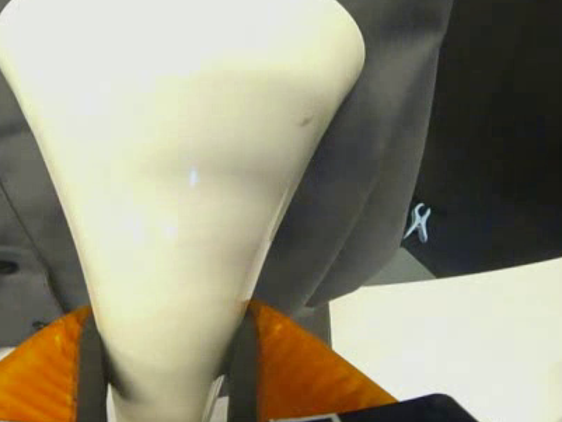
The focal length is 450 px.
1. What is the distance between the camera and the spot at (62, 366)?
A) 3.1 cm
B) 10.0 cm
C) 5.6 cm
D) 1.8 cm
B)
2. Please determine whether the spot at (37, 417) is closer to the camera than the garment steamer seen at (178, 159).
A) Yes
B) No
A)
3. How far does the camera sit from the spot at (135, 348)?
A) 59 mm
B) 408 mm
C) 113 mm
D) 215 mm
C)
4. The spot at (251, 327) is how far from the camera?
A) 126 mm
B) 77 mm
A)
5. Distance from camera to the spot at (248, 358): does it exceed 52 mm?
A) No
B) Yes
B)
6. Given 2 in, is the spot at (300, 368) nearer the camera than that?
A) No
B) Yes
A)
